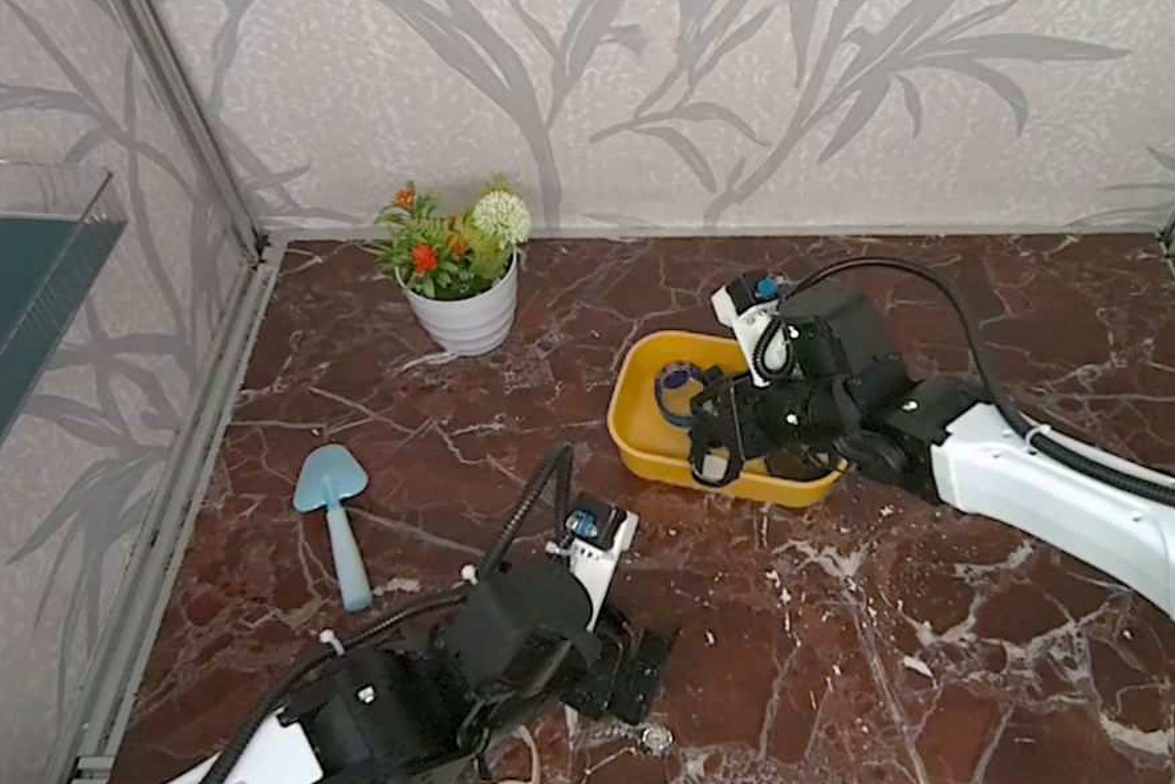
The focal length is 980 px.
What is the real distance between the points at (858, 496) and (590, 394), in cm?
30.9
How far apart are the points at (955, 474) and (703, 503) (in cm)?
41.3
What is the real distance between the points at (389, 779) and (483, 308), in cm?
59.6
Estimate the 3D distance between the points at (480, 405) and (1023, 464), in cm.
64.8
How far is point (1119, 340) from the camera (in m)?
1.131
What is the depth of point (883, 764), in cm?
83.5
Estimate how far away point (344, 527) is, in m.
0.954
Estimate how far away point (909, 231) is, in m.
1.267
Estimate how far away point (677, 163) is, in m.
1.197
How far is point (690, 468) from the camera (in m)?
0.893
